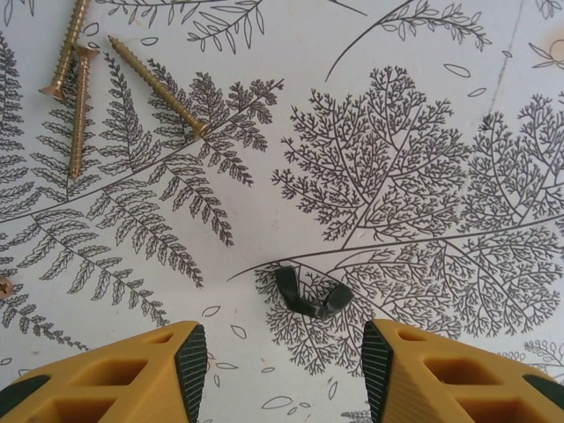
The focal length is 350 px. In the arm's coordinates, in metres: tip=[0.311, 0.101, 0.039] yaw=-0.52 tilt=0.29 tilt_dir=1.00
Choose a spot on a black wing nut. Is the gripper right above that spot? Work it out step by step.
Black wing nut: pixel (289, 288)
Spot straight below the gripper: (283, 305)
Offset right in the picture ~ 0.001 m
Offset up in the picture ~ 0.005 m
Picture right, in the arm's axes = (cos(yaw), sin(yaw)) = (cos(-0.52), sin(-0.52)) = (0.868, -0.497)
Picture up, in the arm's axes = (-sin(yaw), cos(yaw)) = (0.497, 0.868)
Move = offset right * picture right + offset up * picture up = 0.001 * (0.868, -0.497) + 0.005 * (0.497, 0.868) = (0.003, 0.004) m
New position = tip + move = (0.311, 0.101) + (0.003, 0.004) = (0.314, 0.105) m
Distance to move = sqrt(0.003**2 + 0.004**2) = 0.005 m
Lined up (within 0.02 m)? 0.005 < 0.02, so yes
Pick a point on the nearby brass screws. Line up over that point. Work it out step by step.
Nearby brass screws: pixel (159, 85)
Spot straight below the gripper: (283, 305)
Offset right in the picture ~ -0.037 m
Offset up in the picture ~ 0.069 m
Picture right, in the arm's axes = (cos(yaw), sin(yaw)) = (cos(-0.52), sin(-0.52)) = (0.868, -0.497)
Picture up, in the arm's axes = (-sin(yaw), cos(yaw)) = (0.497, 0.868)
Move = offset right * picture right + offset up * picture up = -0.037 * (0.868, -0.497) + 0.069 * (0.497, 0.868) = (0.002, 0.078) m
New position = tip + move = (0.311, 0.101) + (0.002, 0.078) = (0.313, 0.179) m
Distance to move = sqrt(0.002**2 + 0.078**2) = 0.078 m
Lined up before the move (within 0.02 m)? 0.078 >= 0.02, so no
